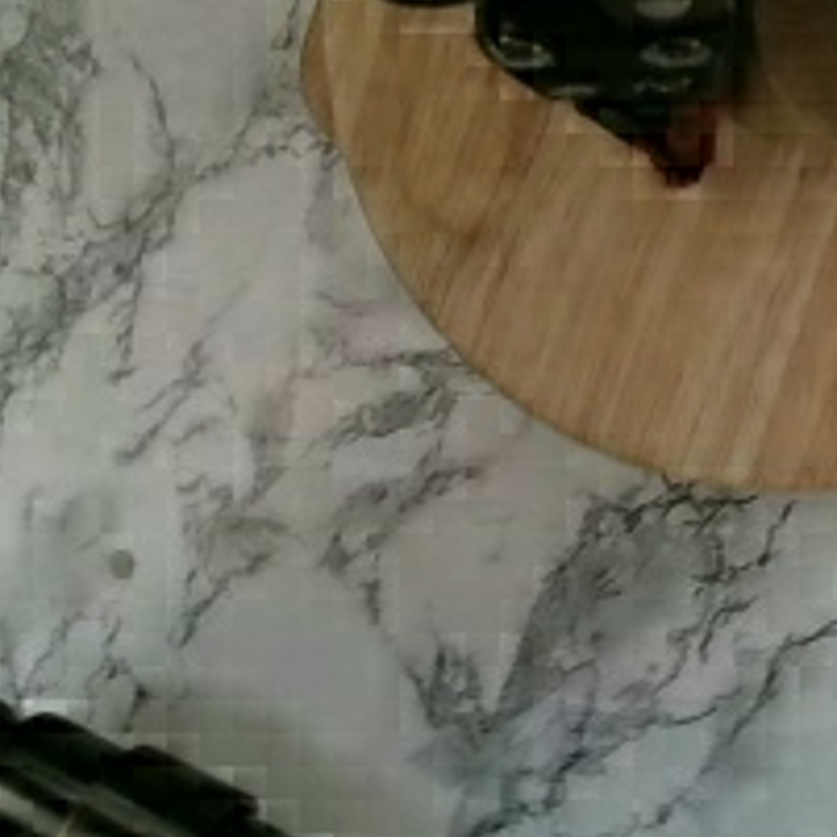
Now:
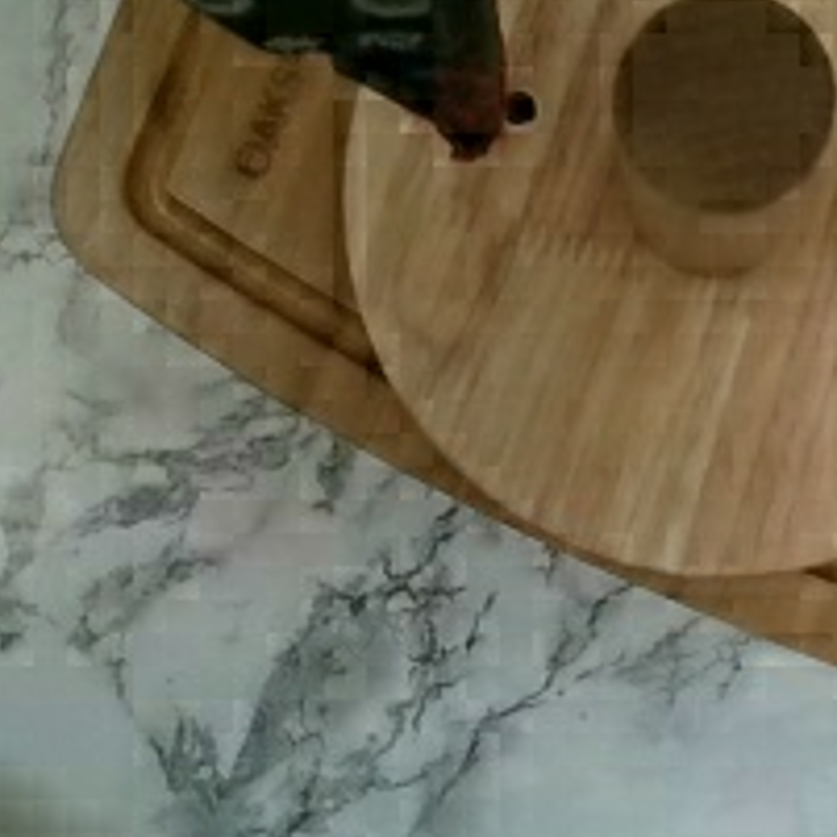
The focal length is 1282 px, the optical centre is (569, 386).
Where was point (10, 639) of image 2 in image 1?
[258, 561]
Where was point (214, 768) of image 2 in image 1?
[477, 701]
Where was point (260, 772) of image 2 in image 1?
[528, 706]
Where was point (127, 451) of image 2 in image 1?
[379, 355]
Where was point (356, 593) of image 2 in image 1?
[631, 505]
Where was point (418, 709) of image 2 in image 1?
[705, 636]
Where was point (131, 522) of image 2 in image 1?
[385, 432]
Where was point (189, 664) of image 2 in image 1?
[449, 586]
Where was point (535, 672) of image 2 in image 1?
out of view
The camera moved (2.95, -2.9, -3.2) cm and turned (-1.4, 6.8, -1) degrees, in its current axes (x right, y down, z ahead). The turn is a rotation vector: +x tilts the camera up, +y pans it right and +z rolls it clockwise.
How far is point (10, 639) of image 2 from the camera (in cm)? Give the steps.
In image 1: (258, 561)
Lens distortion: small
Without the rotation = (258, 561) rotated by (1.4, -6.8, 1) degrees = (90, 528)
Shift in y = 528 − 639 = -111 px
Pixels from centre = 528 − 386 = 142 px
Depth = (focal length × move down − pixels from centre × move ahead) ÷ shift = (1282 × (-2.9) − 142 × (-3.2)) ÷ (-111) = (-3717.8 − (-454.4)) ÷ (-111) = -3263.4 ÷ (-111) = 29.4 cm
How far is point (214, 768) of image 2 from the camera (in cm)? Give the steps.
In image 1: (477, 701)
Lens distortion: small
Without the rotation = (477, 701) rotated by (1.4, -6.8, 1) degrees = (318, 670)
Shift in x = 318 − 214 = 104 px
Pixels from centre = 318 − 569 = -251 px
Depth = (focal length × move right − pixels from centre × move ahead) ÷ shift = (1282 × 2.95 − (-251) × (-3.2)) ÷ 104 = (3781.9 − 803.2) ÷ 104 = 2978.7 ÷ 104 = 28.6 cm
